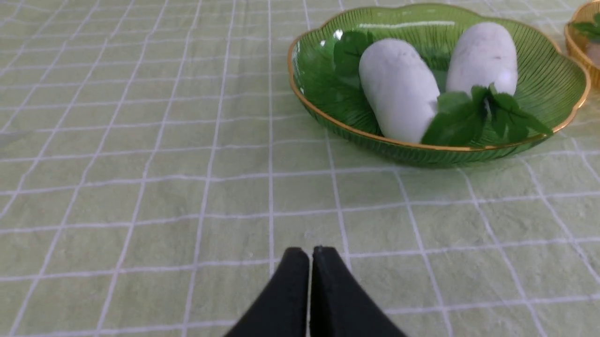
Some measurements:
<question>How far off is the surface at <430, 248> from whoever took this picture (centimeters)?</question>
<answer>27.0 cm</answer>
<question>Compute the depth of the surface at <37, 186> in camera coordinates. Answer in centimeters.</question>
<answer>32.3 cm</answer>
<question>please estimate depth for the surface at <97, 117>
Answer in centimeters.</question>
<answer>39.2 cm</answer>
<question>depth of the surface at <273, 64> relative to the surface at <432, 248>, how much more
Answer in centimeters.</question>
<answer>18.7 cm</answer>
